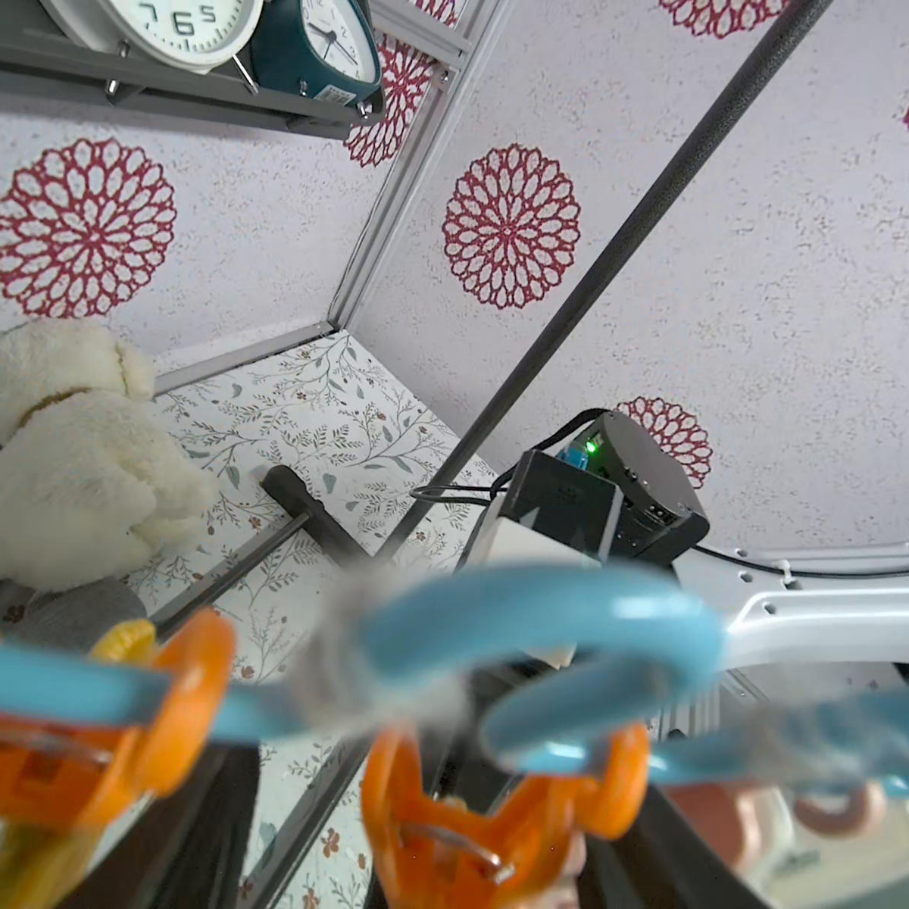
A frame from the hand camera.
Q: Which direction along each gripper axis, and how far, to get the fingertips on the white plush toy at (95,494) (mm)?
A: left by 241, down by 110, forward by 261
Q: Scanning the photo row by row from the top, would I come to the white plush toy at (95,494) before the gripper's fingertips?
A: Yep.
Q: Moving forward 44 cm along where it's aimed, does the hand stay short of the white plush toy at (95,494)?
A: Nope.
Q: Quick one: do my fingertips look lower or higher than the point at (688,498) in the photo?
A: Lower.
